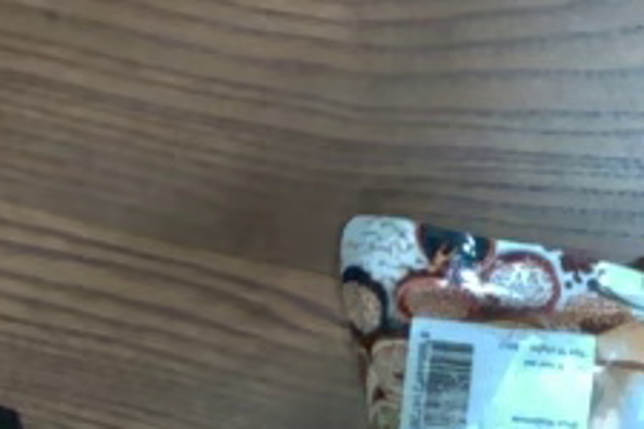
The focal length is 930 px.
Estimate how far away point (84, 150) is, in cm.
28.5
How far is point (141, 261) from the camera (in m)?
0.282
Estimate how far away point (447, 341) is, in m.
0.245
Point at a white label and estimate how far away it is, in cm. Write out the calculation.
Pixel: (496, 381)
Edge pixels: (403, 395), (588, 414)
Span in pixels = √((588 − 403)² + (414 − 395)²) = 186 px
Actual span ≈ 4.9 cm
Distance = focal length × actual span / span in pixels = 930 × 4.9 / 186 = 24.5 cm
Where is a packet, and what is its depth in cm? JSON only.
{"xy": [616, 410], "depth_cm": 25.0}
